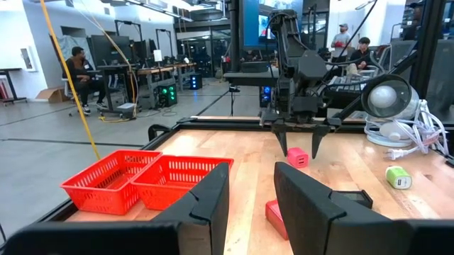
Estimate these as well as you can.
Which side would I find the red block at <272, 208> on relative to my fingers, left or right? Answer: In this image, the red block at <272, 208> sits on the gripper's right.
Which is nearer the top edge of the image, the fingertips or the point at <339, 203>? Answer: The fingertips are nearer the top of the image than the point at <339, 203>.
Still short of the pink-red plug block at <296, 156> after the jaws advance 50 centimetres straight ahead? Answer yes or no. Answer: No
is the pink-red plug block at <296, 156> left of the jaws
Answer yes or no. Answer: No
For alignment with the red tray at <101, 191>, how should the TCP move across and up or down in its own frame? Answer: In the gripper frame, pointing the fingers straight at the red tray at <101, 191> calls for a shift of 20.6 centimetres left and 15.3 centimetres down.
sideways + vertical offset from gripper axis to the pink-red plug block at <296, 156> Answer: The alignment correction needed for the pink-red plug block at <296, 156> in the tool frame is 13.8 centimetres right and 17.1 centimetres down.
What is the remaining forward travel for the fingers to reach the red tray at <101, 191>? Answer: For the fingertips to be even with the red tray at <101, 191>, the arm must advance 19.9 centimetres.
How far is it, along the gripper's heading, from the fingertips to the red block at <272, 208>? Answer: Looking down the gripper's axis, the fingertips are behind the red block at <272, 208> by 18.3 centimetres.
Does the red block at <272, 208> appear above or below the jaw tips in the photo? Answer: The red block at <272, 208> appears below the jaw tips in the photo.
